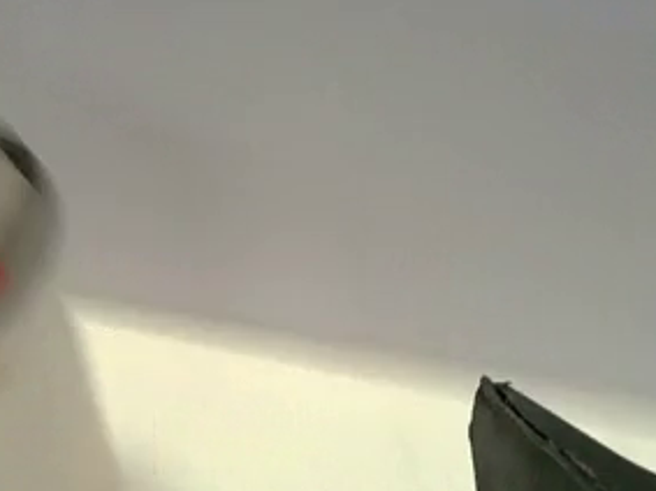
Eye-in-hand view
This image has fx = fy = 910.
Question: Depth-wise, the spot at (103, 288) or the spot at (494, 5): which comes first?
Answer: The spot at (494, 5)

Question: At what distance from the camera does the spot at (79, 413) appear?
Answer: ~0.424 m

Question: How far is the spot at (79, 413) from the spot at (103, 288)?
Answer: ~0.269 m

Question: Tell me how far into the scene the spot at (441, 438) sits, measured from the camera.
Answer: ~0.591 m

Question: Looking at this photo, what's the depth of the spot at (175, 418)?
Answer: ~0.617 m

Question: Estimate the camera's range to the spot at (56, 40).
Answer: ~0.552 m

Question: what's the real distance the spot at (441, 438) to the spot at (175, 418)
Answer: ~0.181 m

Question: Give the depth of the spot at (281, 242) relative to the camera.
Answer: ~0.595 m

